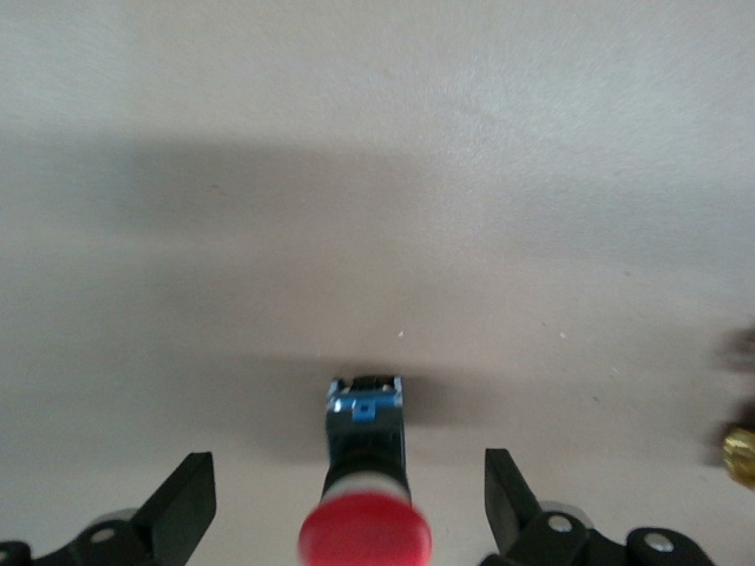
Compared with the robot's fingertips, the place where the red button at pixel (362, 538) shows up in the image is lower.
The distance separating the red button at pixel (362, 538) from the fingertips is 3.8 cm.
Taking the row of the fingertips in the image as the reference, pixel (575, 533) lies below it.
